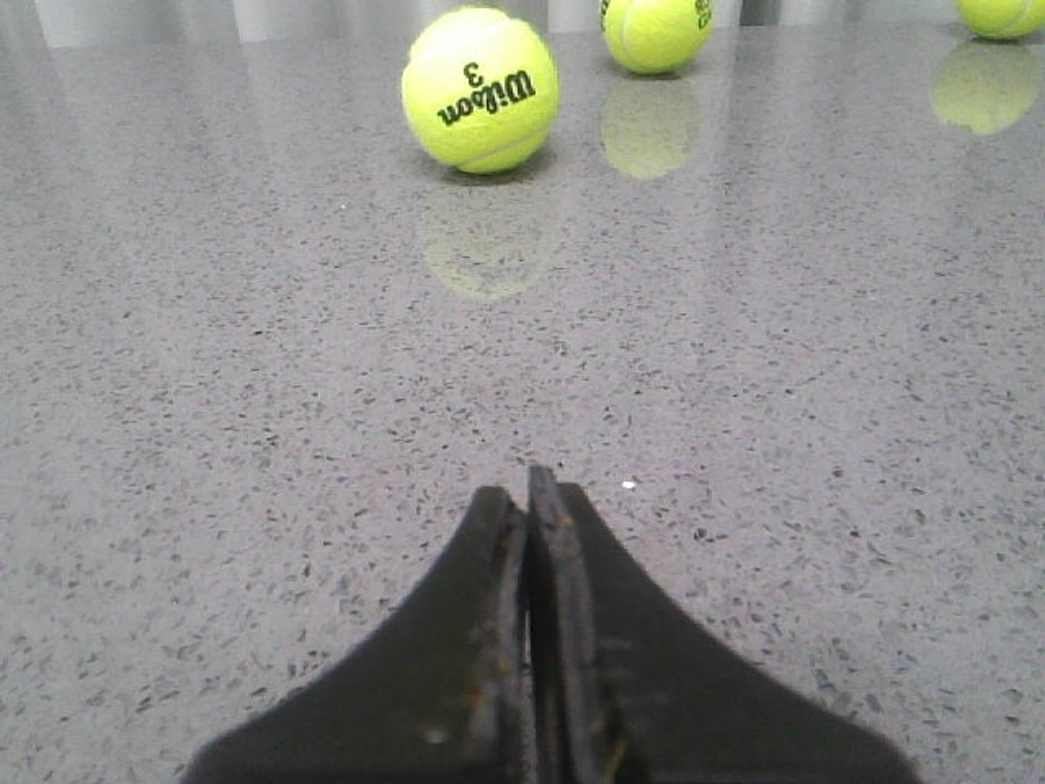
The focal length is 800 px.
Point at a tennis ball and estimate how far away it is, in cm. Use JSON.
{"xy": [480, 77], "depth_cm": 32.7}
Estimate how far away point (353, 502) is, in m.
0.19
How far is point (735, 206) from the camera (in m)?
0.33
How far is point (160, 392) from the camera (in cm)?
23.3
